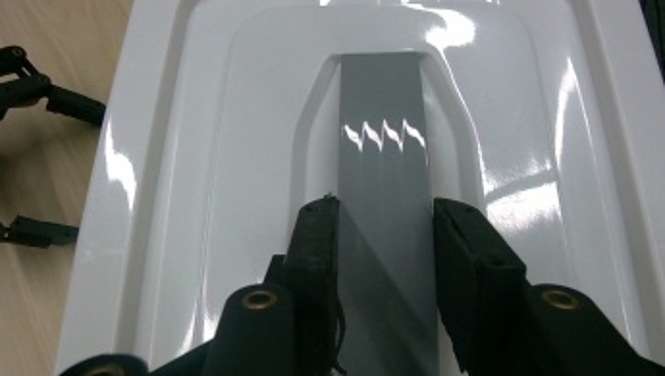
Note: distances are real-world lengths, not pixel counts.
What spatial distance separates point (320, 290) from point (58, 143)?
1.116ft

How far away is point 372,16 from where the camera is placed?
186mm

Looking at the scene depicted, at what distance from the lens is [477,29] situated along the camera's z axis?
18.1cm

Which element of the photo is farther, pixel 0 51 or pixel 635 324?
pixel 0 51

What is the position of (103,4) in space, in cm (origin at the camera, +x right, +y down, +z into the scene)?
(-20.9, -16.7, 39.5)

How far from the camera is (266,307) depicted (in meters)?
0.068

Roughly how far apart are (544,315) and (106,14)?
1.444 feet

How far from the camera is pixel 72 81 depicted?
1.182 ft

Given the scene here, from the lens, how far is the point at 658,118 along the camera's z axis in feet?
0.491

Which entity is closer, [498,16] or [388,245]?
[388,245]

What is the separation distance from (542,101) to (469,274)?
0.120m

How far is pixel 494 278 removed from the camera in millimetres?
72

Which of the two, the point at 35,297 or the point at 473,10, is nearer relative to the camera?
the point at 473,10

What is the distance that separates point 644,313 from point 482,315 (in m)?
0.077

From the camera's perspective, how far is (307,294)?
2.96 inches

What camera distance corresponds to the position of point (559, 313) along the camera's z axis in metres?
0.065

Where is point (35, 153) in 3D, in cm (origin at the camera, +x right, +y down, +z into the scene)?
(-22.9, -2.7, 33.3)

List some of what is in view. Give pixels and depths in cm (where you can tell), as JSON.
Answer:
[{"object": "white lid", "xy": [182, 195]}, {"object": "grey handle", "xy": [382, 155], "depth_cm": 12.0}]
